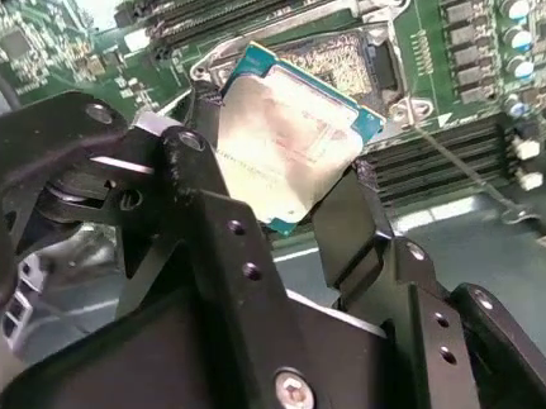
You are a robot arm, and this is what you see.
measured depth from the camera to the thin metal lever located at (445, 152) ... 10 in.
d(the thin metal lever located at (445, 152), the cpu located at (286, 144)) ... 6 in.
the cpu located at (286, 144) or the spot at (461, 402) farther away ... The cpu located at (286, 144).
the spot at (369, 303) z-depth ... 4 in.
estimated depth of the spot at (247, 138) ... 6 in.
